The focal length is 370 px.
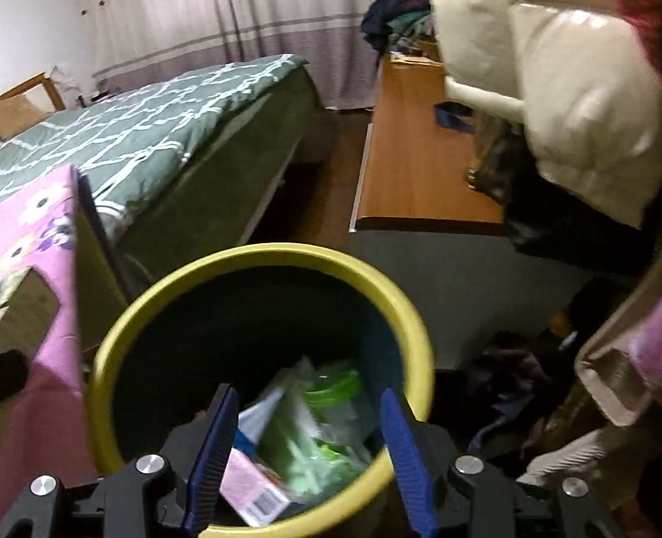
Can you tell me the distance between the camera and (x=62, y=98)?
2.30 m

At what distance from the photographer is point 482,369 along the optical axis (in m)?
0.64

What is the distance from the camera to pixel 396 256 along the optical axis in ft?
1.91

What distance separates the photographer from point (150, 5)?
222.9 cm

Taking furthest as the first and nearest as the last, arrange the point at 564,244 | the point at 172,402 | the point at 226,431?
the point at 564,244, the point at 172,402, the point at 226,431

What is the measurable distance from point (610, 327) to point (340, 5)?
2766mm

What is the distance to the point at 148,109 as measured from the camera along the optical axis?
141.4 centimetres

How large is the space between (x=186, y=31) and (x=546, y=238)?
123.57 inches

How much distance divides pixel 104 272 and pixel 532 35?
2.056 ft

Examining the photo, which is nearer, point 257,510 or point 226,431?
point 226,431

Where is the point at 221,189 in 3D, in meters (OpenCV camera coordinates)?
(-0.314, -0.234, 1.029)

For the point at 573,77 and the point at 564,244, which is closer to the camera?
the point at 573,77

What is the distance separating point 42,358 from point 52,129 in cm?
250.6

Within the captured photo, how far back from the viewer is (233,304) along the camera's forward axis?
319mm

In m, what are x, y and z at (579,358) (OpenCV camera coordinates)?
(0.198, 0.065, 0.238)

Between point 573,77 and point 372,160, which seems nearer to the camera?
point 573,77

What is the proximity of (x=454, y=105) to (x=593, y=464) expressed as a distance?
862 millimetres

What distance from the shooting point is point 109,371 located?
0.744 feet

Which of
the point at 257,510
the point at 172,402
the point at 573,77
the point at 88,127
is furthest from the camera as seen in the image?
the point at 88,127

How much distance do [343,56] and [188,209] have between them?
2.13 m

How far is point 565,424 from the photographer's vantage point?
442 mm

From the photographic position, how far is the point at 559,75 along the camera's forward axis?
16.9cm

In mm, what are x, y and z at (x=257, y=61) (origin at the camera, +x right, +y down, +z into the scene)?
(-397, -1192, 1847)
